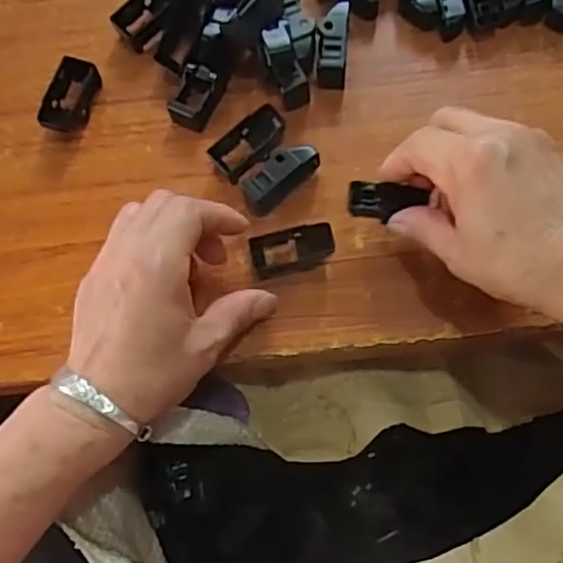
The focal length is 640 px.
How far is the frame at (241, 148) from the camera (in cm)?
40.9
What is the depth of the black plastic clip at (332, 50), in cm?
41.4
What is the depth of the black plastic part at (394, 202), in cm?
37.6
